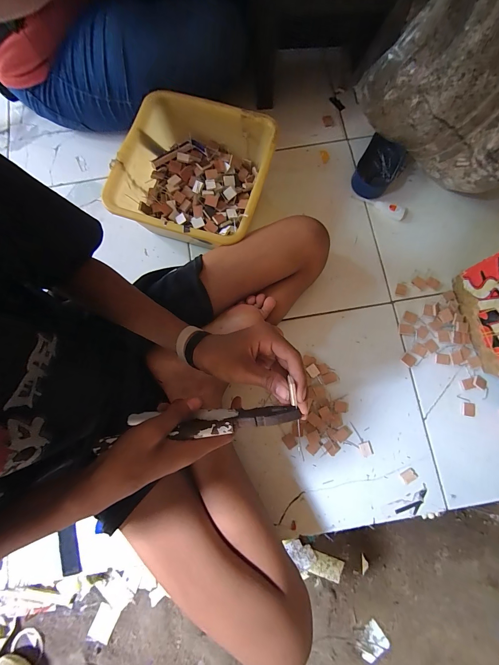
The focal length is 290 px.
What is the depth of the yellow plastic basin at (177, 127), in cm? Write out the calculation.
Edges: (121, 144), (263, 188)
Physical size ≈ 29.8 cm
Size in the image = √((263 − 121)² + (188 − 144)²) = 149 px
Depth = focal length × physical size ÷ size in the image = 290 × 29.8 ÷ 149 = 58.0 cm
